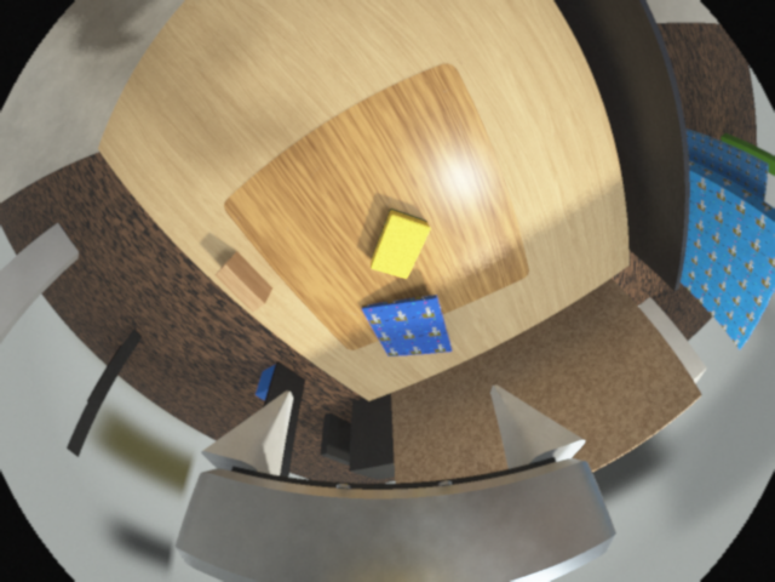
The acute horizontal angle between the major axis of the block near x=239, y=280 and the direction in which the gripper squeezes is 59°.
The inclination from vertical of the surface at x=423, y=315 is 77°.
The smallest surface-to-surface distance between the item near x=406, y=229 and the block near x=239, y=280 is 203 mm.
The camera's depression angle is 53°.
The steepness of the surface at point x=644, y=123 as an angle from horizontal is 90°.
